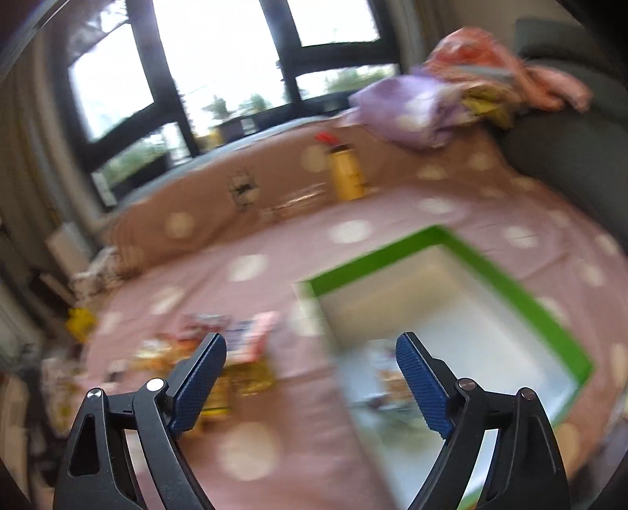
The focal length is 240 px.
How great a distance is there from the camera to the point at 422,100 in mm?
463

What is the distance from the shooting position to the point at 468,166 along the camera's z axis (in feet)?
1.820

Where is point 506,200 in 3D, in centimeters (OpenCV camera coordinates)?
(44.8, -15.8, 41.1)

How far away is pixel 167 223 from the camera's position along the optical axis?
1.807 feet

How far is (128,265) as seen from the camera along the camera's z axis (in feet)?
1.820

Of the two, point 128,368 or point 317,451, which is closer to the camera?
point 317,451

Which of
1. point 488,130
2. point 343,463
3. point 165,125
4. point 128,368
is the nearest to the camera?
point 343,463

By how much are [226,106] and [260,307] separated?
1.142 metres

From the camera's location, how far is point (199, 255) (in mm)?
530

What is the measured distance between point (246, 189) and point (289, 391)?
47.5 cm

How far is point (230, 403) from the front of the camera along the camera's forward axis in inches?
9.25

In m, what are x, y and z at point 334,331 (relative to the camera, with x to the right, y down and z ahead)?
(0.027, 0.076, 0.286)

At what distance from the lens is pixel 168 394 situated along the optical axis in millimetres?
62

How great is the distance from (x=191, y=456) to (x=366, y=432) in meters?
0.199

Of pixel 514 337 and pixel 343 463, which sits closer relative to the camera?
pixel 343 463

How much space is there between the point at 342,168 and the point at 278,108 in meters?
0.821

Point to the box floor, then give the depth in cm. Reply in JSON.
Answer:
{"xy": [451, 320], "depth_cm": 24.8}

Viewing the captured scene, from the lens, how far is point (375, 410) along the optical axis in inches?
7.86
